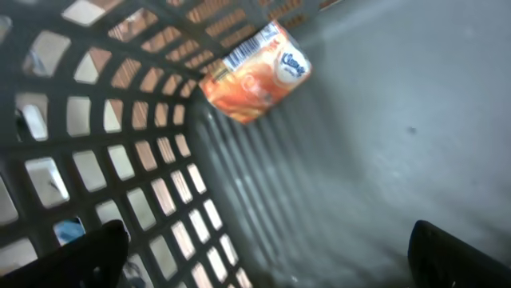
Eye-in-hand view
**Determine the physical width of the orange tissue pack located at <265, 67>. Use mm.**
52 millimetres

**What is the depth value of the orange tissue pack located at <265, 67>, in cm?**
18.2 centimetres

